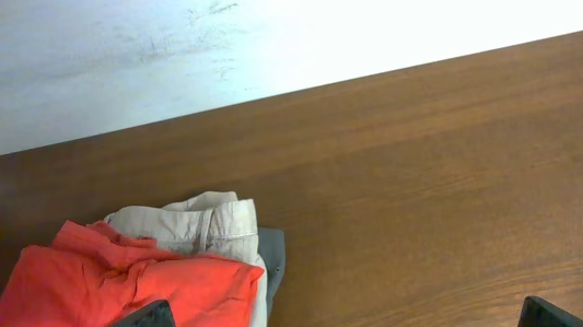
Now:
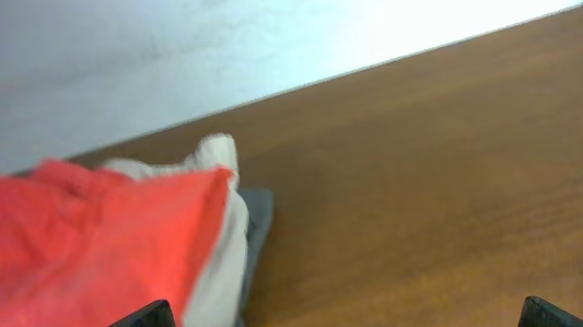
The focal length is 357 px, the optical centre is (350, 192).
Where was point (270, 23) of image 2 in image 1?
[282, 29]
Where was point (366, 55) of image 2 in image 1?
[380, 61]
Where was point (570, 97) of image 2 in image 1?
[573, 155]
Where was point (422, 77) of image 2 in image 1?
[435, 99]
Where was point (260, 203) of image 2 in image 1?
[274, 248]
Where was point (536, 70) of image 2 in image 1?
[548, 111]
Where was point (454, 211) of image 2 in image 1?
[449, 275]
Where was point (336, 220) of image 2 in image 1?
[343, 269]
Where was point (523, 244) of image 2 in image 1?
[502, 318]
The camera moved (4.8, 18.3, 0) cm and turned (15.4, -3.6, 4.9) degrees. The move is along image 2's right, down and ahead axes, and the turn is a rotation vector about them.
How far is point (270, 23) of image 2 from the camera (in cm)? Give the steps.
In image 1: (282, 29)
Lens distortion: small
Corrected for the turn = (282, 29) rotated by (-15.4, 3.6, -4.9) degrees = (301, 140)
Parallax in y = 140 − 23 = 117 px
Pixels from centre = 140 − 192 = -52 px
Depth = (focal length × move down − pixels from centre × move ahead) ÷ parallax = (357 × 18.3 − (-52) × 0) ÷ 117 = (6533.1 − 0) ÷ 117 = 6533.1 ÷ 117 = 55.8 cm
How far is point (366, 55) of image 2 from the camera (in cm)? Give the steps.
In image 1: (380, 61)
Lens distortion: small
Corrected for the turn = (380, 61) rotated by (-15.4, 3.6, -4.9) degrees = (394, 159)
Parallax in y = 159 − 55 = 104 px
Pixels from centre = 159 − 192 = -33 px
Depth = (focal length × move down − pixels from centre × move ahead) ÷ parallax = (357 × 18.3 − (-33) × 0) ÷ 104 = (6533.1 − 0) ÷ 104 = 6533.1 ÷ 104 = 62.8 cm
